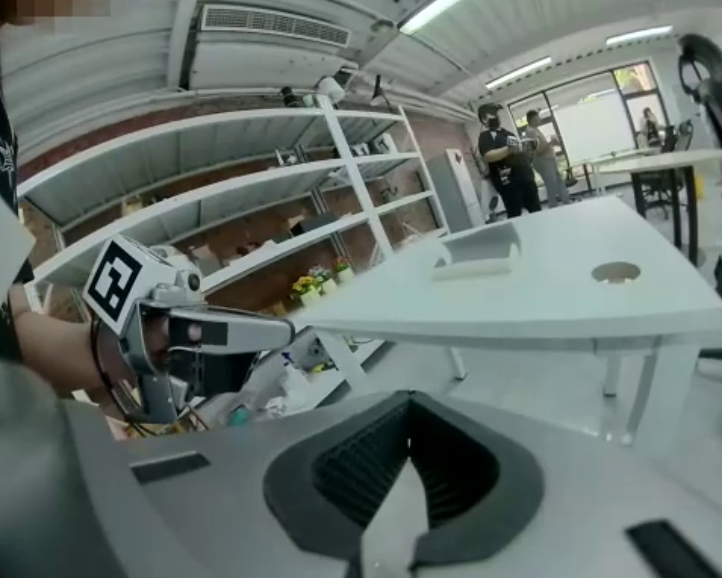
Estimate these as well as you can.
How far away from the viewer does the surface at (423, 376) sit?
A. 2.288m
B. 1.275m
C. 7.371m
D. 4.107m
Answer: B.
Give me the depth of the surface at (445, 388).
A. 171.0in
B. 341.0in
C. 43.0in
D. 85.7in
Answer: C.
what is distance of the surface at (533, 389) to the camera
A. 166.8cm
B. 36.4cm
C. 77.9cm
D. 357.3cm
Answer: C.
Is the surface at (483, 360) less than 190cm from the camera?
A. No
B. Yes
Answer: B.
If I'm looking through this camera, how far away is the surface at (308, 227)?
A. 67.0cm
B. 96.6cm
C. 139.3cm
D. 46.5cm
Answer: C.
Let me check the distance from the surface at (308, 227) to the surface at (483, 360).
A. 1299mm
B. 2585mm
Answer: A.
